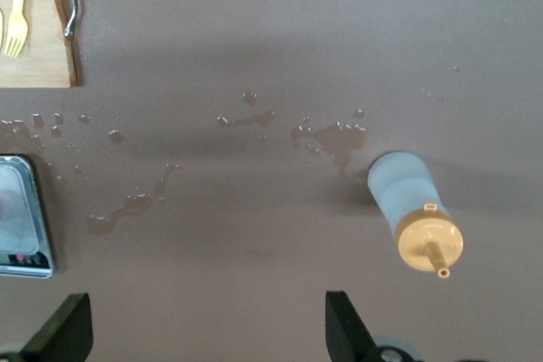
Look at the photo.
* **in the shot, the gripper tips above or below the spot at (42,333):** above
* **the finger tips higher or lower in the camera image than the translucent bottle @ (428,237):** lower
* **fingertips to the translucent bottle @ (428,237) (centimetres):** 24.8
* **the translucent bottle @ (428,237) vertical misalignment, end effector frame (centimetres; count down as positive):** 3.3
